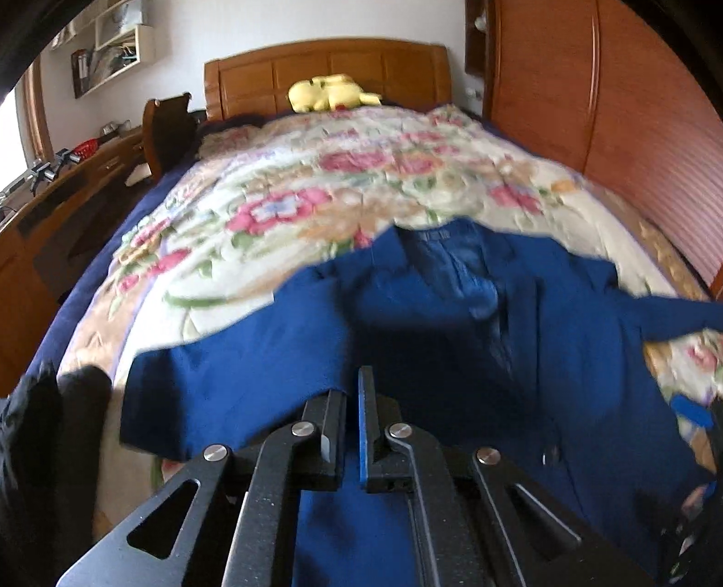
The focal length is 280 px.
Question: Let me know the depth of point (228, 459).
(a) 20.6cm (b) 6.1cm (c) 37.7cm (d) 11.2cm
Answer: (b) 6.1cm

Question: At what distance from the camera does point (348, 535) appear?
(a) 26.3cm (b) 13.5cm
Answer: (b) 13.5cm

Question: How far does point (508, 307) lie from the point of view of this shot?
(a) 53.0cm (b) 96.3cm (c) 29.2cm
Answer: (c) 29.2cm

Question: Is point (267, 271) less than 66cm away from where the picture was taken?
(a) No (b) Yes
Answer: (b) Yes

